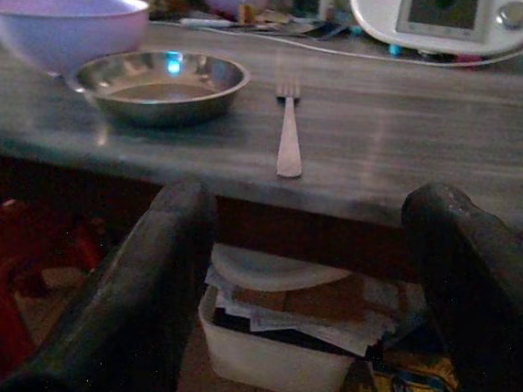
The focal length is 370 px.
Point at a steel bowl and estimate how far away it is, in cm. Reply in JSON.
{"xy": [142, 89], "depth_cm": 33.7}
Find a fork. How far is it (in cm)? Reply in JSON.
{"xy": [288, 87], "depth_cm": 38.8}
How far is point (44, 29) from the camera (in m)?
0.30
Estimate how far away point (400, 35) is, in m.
0.55
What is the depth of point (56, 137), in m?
0.27
